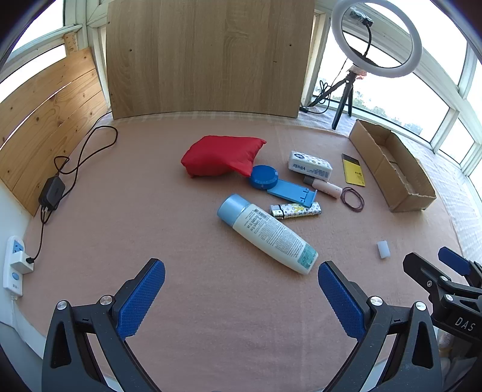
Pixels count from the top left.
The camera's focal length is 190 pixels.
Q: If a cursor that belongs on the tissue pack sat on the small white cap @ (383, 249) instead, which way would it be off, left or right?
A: right
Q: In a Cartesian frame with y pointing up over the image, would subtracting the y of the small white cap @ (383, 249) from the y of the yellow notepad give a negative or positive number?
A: positive
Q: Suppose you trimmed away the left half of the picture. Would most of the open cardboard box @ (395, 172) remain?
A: yes
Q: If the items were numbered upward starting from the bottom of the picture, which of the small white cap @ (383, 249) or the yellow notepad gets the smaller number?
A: the small white cap
